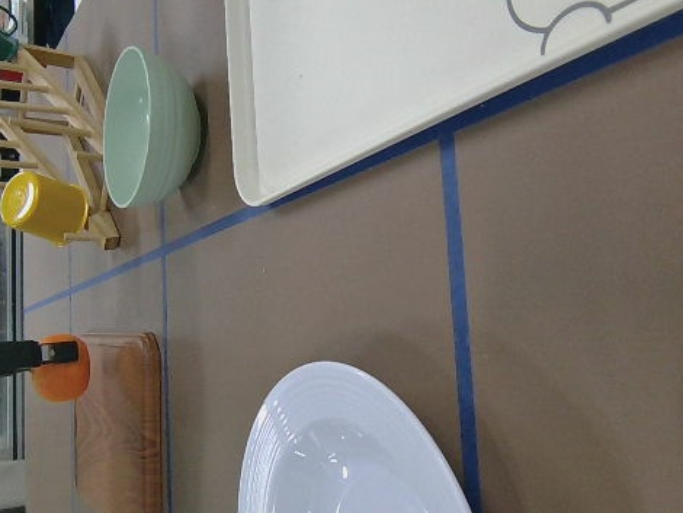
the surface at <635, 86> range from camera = 24.3 centimeters
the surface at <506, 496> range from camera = 28.6 centimeters
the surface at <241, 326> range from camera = 50.3 centimeters
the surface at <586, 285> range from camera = 25.7 centimeters
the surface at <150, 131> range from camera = 51.4 centimeters
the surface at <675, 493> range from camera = 22.6 centimeters
